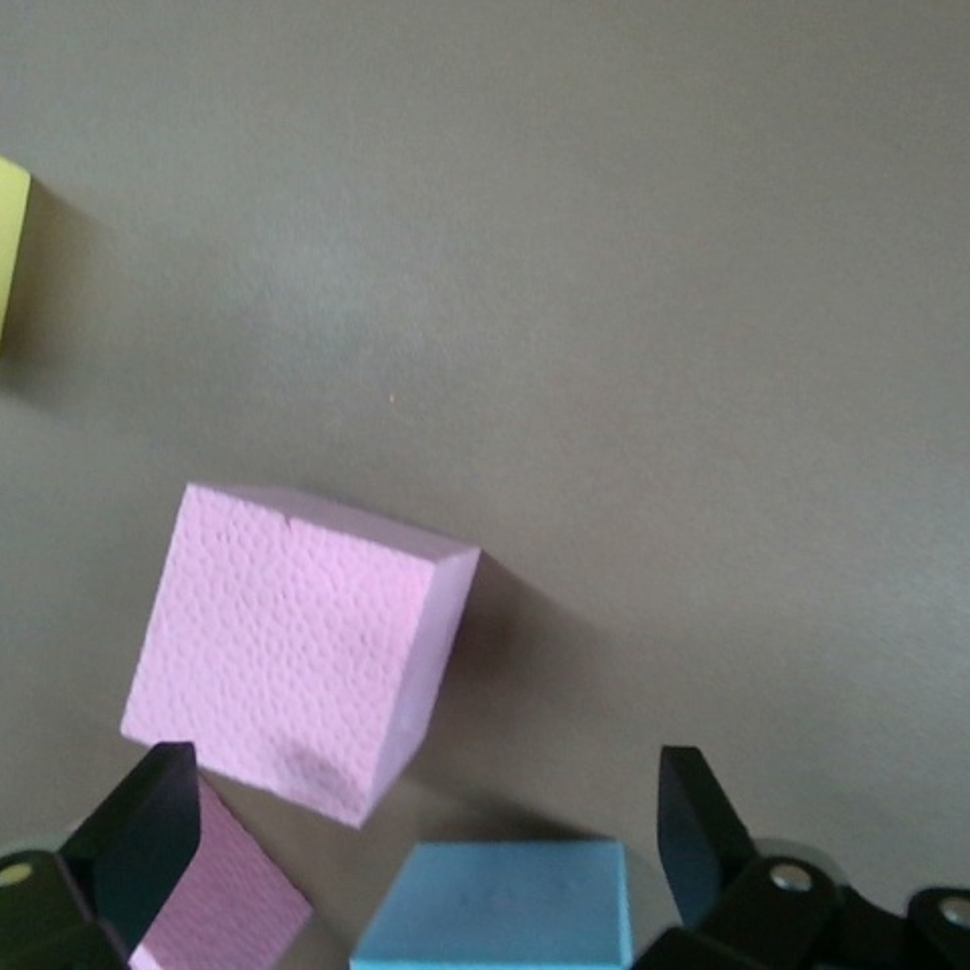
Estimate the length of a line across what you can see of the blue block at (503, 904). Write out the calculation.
Physical size ≈ 6.1 cm
Opposite edges: (380, 904), (629, 904)
Size in the image = 629 - 380 = 249 px
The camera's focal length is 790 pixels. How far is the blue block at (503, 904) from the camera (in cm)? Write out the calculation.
Depth = focal length × physical size / size in the image = 790 × 6.1 / 249 = 19.4 cm
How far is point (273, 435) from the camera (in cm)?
23.9
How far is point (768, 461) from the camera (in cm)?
21.2
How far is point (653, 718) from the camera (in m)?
0.217
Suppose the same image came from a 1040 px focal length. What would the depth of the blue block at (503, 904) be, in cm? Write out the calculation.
Depth = focal length × physical size / size in the image = 1040 × 6.1 / 249 = 25.5 cm
